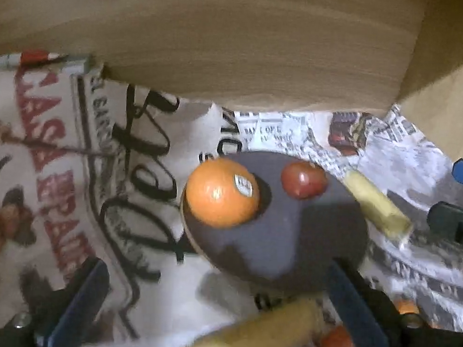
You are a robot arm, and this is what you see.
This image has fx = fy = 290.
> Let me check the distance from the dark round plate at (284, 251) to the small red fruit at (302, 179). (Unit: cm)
about 8.0 centimeters
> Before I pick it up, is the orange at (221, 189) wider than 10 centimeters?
no
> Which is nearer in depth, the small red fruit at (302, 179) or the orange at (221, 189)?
the orange
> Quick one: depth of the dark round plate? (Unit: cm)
about 26.5 centimeters
